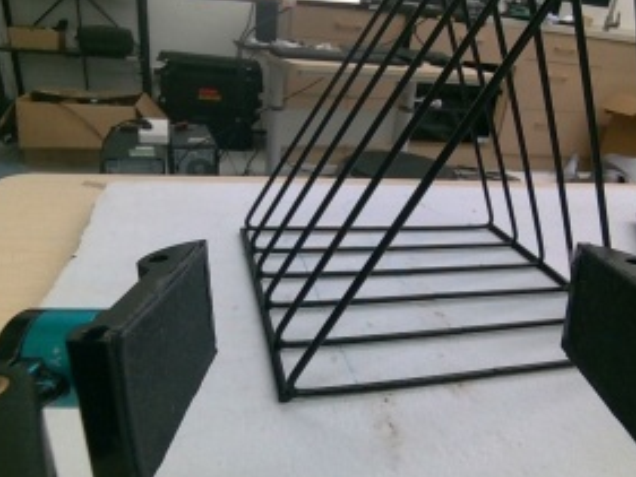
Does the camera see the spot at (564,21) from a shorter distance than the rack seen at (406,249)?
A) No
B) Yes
A
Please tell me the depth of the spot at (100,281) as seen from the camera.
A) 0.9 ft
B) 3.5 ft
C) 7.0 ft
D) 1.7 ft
A
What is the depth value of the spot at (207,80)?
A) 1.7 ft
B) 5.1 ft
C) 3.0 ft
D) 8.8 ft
D
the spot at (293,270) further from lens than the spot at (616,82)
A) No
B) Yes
A
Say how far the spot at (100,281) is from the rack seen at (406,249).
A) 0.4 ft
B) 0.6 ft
B
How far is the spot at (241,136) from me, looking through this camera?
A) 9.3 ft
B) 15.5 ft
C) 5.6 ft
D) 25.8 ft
A
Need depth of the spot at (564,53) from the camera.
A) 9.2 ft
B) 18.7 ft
A
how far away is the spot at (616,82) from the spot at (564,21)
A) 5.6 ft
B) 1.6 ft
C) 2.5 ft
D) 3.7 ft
B
